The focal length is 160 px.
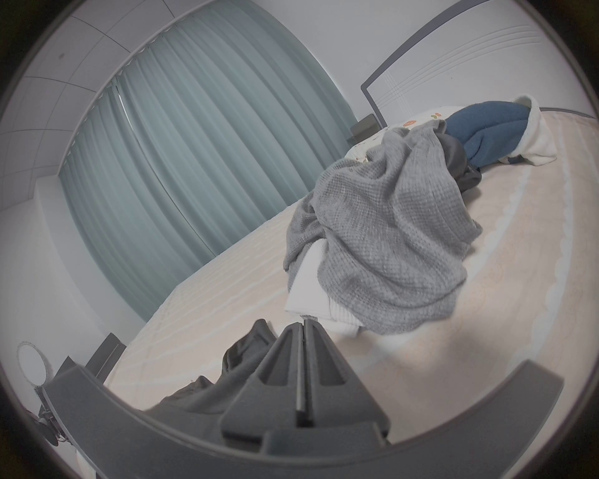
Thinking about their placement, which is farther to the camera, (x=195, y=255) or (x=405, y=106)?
(x=195, y=255)

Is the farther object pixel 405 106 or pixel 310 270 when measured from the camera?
pixel 405 106

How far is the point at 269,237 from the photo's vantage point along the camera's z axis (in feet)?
1.960

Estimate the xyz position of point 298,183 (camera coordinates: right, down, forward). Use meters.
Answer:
(-0.006, -0.447, 1.240)

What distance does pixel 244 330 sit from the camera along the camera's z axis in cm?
20.4

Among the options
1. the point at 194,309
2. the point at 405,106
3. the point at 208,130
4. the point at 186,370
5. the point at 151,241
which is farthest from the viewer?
the point at 151,241

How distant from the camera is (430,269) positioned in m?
0.084

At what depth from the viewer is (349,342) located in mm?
117

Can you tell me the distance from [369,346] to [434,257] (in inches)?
3.17

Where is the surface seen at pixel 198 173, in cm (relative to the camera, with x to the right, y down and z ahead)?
(-80.9, -52.9, 111.7)

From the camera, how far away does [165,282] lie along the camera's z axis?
1.361 metres

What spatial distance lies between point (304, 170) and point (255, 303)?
46.36 inches

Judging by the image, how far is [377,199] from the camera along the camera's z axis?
0.118 meters

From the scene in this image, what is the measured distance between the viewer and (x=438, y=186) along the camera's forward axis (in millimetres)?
87

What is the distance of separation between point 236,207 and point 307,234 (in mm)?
1165

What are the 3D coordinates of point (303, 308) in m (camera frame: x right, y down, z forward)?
(0.004, 0.063, 0.143)

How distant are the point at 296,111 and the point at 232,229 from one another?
3.578 ft

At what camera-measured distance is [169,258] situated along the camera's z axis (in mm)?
1285

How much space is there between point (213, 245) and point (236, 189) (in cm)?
51.5

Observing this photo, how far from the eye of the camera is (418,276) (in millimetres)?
85

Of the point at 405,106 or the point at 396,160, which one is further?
the point at 405,106

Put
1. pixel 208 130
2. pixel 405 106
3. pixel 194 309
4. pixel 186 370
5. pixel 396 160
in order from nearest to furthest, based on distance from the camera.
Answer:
pixel 396 160 < pixel 186 370 < pixel 194 309 < pixel 405 106 < pixel 208 130

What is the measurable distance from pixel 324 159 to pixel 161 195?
4.754 feet
